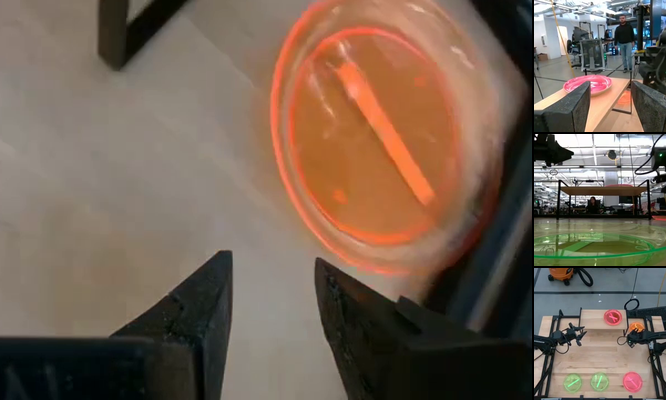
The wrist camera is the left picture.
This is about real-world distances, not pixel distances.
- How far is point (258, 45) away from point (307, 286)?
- 0.130 m
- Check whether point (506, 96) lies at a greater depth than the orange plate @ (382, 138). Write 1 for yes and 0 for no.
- 1
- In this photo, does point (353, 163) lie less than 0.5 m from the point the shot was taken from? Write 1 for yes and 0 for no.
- 1
